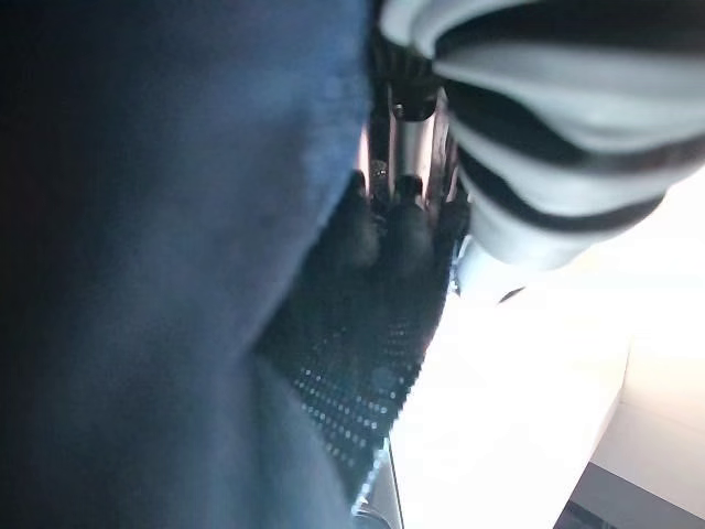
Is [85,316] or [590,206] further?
[590,206]

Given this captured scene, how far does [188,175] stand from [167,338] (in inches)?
1.14

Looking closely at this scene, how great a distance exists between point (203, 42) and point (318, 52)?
0.087 ft

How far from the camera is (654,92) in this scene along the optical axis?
0.058 meters

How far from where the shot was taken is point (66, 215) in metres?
0.052

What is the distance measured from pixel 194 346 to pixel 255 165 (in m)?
0.037

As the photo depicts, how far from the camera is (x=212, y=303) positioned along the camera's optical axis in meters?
0.065

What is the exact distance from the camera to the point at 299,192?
0.269ft

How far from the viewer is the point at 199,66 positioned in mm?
60

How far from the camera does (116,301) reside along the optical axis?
55 mm

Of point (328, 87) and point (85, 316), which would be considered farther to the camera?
point (328, 87)

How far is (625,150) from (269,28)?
74 millimetres

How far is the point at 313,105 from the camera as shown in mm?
80

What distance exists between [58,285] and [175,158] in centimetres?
2.7

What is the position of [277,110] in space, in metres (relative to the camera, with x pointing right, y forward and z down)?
(-0.017, 0.072, -0.036)

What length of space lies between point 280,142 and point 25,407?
62 millimetres

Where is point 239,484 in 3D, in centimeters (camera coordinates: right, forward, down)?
(-2.1, 6.1, 3.6)

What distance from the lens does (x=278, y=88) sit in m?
0.071

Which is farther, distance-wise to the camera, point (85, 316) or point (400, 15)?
point (400, 15)

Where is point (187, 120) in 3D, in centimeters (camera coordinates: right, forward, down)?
(-3.0, 6.1, -2.9)

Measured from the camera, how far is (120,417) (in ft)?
0.167
